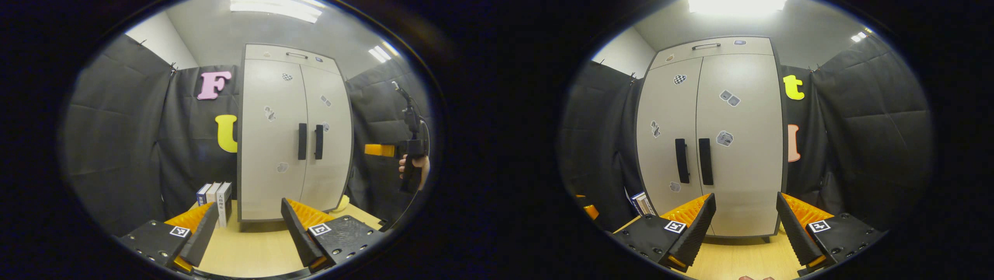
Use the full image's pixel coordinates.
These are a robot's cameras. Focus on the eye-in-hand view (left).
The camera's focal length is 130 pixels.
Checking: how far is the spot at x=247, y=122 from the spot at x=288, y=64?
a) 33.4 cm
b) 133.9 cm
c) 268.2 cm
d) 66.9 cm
a
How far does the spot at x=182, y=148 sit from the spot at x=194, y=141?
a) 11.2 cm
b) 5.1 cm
a
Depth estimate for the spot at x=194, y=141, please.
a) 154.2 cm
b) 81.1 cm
b
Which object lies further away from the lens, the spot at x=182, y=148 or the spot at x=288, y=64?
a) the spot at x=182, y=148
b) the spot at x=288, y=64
a
